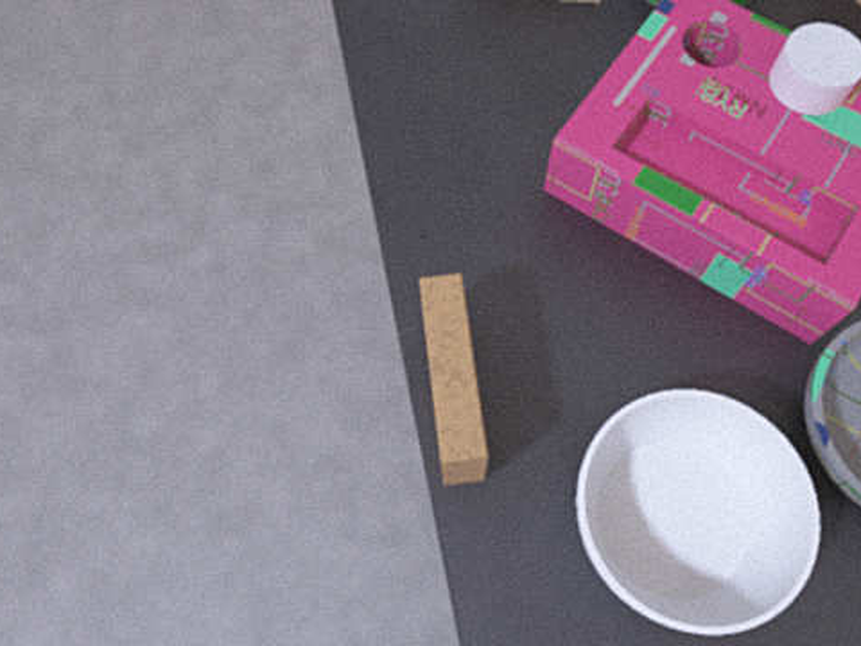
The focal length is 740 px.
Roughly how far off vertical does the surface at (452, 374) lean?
90°
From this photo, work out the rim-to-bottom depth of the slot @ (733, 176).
1.5 centimeters
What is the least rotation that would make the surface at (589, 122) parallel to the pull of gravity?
90°
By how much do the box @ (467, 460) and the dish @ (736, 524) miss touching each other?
3.7 centimeters
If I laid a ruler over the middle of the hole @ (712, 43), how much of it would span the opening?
3.0 centimeters
